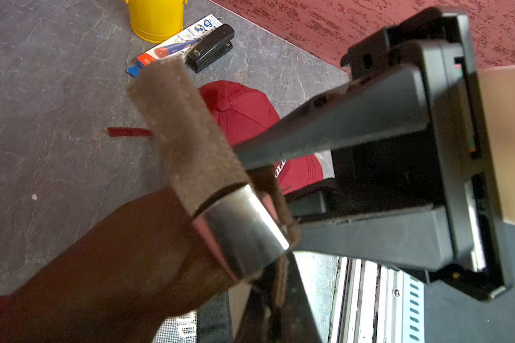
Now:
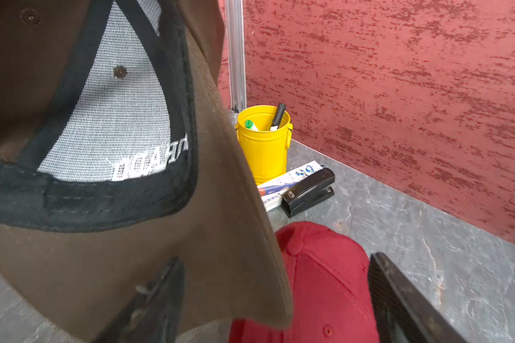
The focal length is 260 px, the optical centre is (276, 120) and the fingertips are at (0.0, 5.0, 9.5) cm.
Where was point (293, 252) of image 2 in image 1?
[222, 109]
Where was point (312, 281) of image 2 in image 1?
[238, 125]
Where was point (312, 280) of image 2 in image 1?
[238, 124]
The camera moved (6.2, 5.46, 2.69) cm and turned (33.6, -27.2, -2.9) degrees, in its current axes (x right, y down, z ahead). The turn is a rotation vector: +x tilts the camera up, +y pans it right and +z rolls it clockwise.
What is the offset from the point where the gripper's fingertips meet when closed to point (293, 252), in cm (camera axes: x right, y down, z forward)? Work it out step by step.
In image 1: (222, 109)
Lens distortion: small
With the camera's turn undone = (222, 109) rotated by (-33.6, 27.2, 2.9) degrees = (350, 282)
Disparity in x = 350 - 293 = 57 px
Pixels from centre = 350 - 276 = 74 px
Depth = (focal length × move right - pixels from centre × move ahead) / disparity = (260 × 6.2 - 74 × 2.69) / 57 = (1612 - 199.06) / 57 = 1412.94 / 57 = 24.8 cm
Right of the camera ≈ 1.7 cm
Down from the camera ≈ 11.8 cm
Offset = (right, down, depth) - fingertips = (1.7, 11.8, 24.8) - (0.0, 5.0, 9.5) = (1.7, 6.8, 15.3) cm
Would the fingertips close on that exact spot? no
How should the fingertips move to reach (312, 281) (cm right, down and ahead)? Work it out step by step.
In image 1: (238, 125)
Lens distortion: small
With the camera's turn undone = (238, 125) rotated by (-33.6, 27.2, 2.9) degrees = (370, 310)
Disparity in x = 370 - 312 = 58 px
Pixels from centre = 370 - 276 = 94 px
Depth = (focal length × move right - pixels from centre × move ahead) / disparity = (260 × 6.2 - 94 × 2.69) / 58 = (1612 - 252.86) / 58 = 1359.14 / 58 = 23.4 cm
Right of the camera ≈ 3.3 cm
Down from the camera ≈ 13.6 cm
Offset = (right, down, depth) - fingertips = (3.3, 13.6, 23.4) - (0.0, 5.0, 9.5) = (3.3, 8.6, 13.9) cm
Would the fingertips close on that exact spot? no
